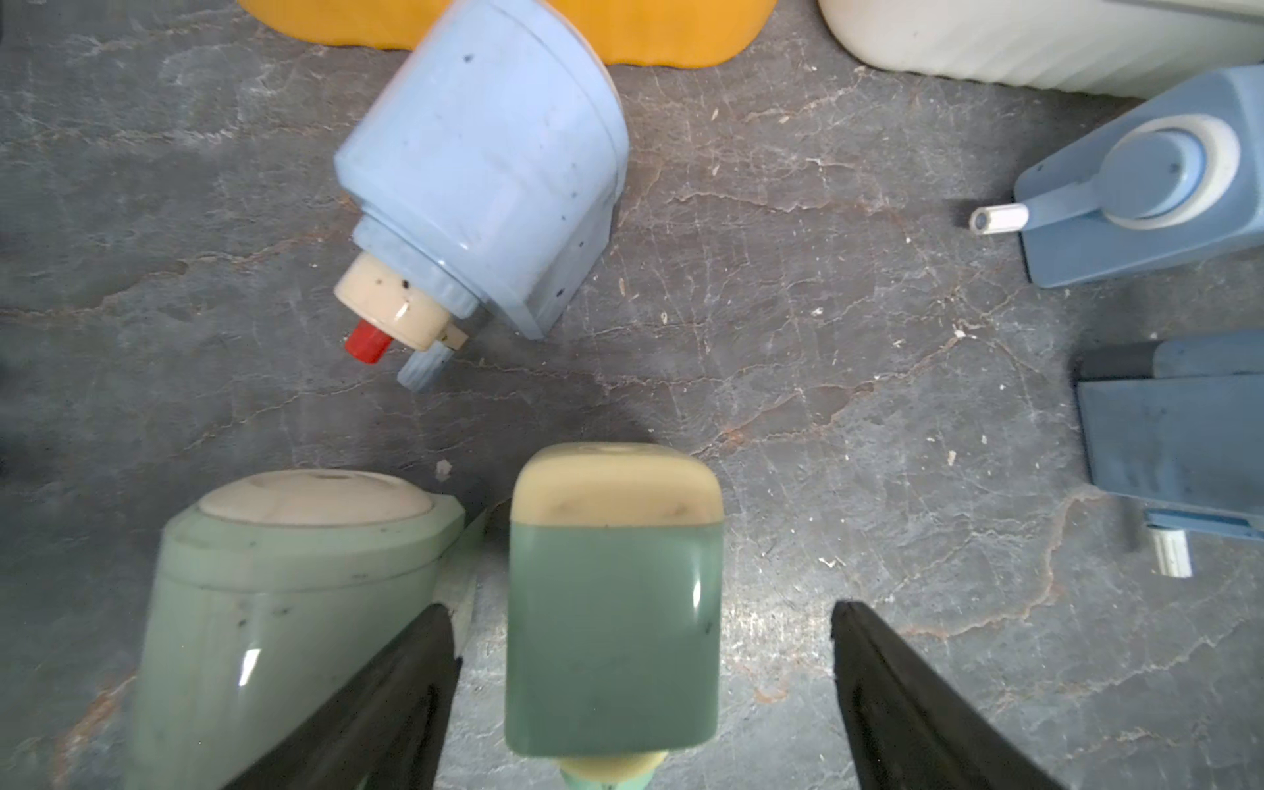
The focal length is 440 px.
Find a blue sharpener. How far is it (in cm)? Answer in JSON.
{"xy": [485, 170], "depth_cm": 9.7}
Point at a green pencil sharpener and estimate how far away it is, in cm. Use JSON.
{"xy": [612, 616], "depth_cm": 10.2}
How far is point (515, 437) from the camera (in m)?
0.18
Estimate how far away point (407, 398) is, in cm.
17.3
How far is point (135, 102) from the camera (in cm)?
16.8
